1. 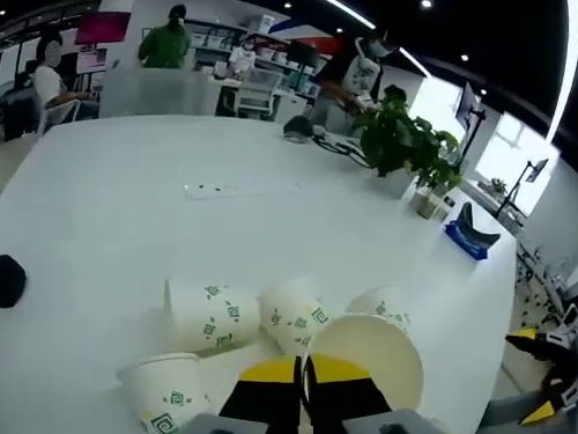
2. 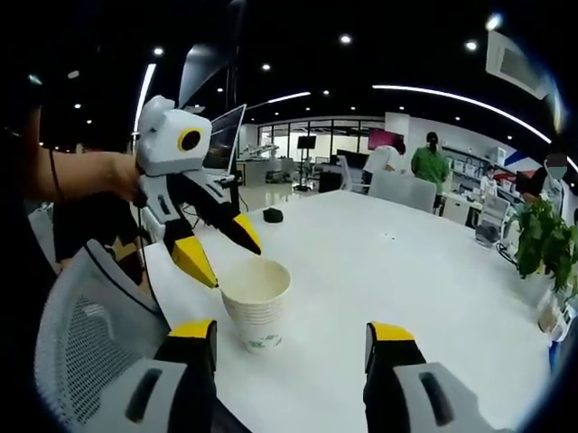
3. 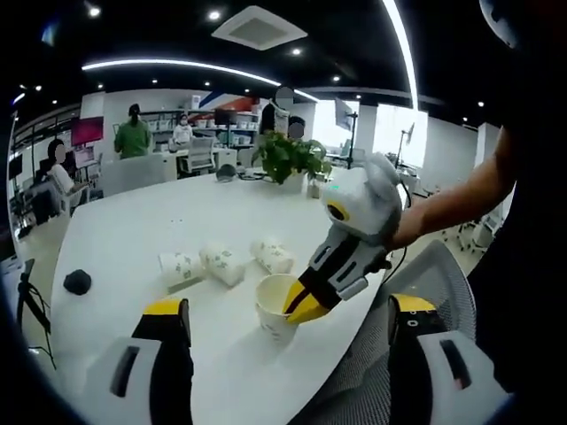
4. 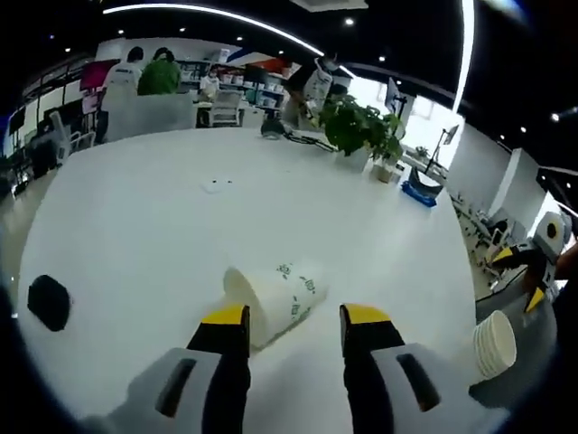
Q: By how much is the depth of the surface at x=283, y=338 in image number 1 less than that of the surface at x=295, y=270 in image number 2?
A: 7.5 inches.
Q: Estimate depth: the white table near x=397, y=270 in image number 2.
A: 15.1 inches.
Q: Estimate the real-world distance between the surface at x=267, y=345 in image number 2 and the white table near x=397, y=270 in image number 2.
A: 13.3 inches.
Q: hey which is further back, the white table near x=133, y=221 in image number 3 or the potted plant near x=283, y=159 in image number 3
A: The potted plant.
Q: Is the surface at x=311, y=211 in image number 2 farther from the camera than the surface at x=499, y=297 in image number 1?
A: Yes.
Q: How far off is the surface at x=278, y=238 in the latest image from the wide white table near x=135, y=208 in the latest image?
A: 10.0 inches.
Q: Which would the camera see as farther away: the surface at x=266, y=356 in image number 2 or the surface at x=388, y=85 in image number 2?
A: The surface at x=388, y=85 in image number 2.
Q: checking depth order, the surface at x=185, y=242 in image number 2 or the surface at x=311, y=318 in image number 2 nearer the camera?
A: The surface at x=185, y=242 in image number 2.
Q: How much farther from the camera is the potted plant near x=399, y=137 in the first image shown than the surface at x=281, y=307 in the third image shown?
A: 13.7 inches.
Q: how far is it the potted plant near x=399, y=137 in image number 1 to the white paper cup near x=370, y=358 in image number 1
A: 24.5 inches.
